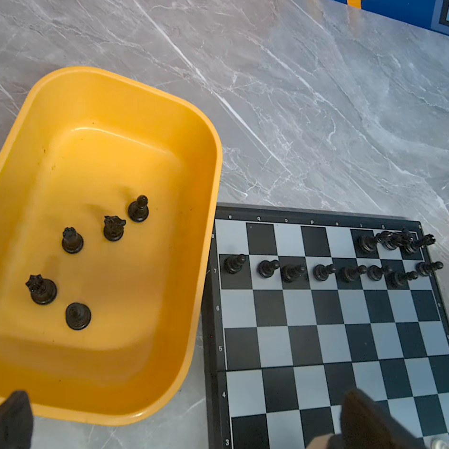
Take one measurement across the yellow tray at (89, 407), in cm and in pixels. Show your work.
Real size ≈ 24.6 cm
Opposite edges: (44, 417), (114, 74)
Apparent size = sqrt((114 - 44)^2 + (417 - 74)^2) = 350 px
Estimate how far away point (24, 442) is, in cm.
9.1
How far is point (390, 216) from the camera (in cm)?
40.3
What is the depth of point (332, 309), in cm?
31.7
